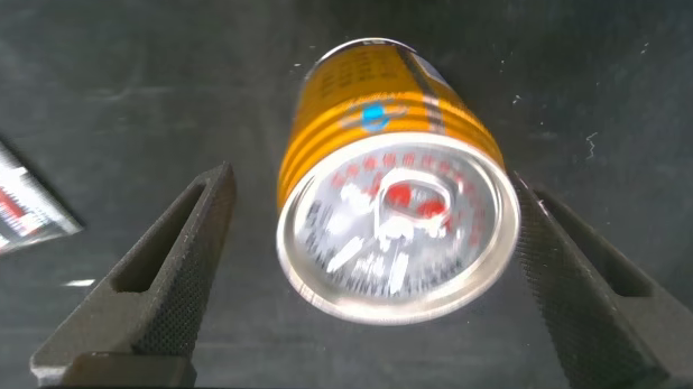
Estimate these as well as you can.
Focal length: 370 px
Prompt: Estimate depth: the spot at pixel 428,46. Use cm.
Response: 14 centimeters

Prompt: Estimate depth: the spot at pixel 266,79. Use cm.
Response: 15 centimeters

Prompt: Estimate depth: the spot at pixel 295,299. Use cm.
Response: 22 centimeters

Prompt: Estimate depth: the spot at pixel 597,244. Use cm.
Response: 9 centimeters

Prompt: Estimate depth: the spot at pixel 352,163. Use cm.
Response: 8 centimeters

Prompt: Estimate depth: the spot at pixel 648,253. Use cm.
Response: 20 centimeters

